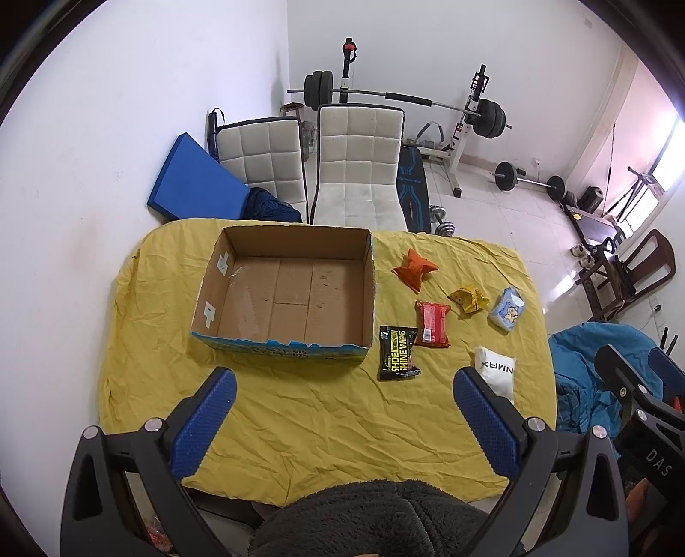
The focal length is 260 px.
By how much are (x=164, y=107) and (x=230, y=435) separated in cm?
92.9

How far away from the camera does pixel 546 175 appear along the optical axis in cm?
197.1

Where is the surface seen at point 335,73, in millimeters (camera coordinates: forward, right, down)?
(1527, -63, -1661)

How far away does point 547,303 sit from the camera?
4.648 ft

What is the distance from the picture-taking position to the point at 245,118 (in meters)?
1.123

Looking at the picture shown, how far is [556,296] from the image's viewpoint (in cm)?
144.9

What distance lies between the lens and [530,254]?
162.3cm

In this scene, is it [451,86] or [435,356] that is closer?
[435,356]

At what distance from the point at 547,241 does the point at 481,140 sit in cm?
105.7

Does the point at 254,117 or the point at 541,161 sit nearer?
the point at 254,117

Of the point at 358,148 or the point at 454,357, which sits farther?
the point at 358,148

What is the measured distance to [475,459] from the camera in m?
0.411

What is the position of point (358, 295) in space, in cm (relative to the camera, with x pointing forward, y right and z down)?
(57.5, 3.2, 1.2)

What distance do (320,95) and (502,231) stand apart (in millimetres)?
1621

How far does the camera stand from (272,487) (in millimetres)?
379

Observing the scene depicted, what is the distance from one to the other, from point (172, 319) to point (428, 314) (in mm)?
585

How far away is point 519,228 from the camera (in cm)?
175.2
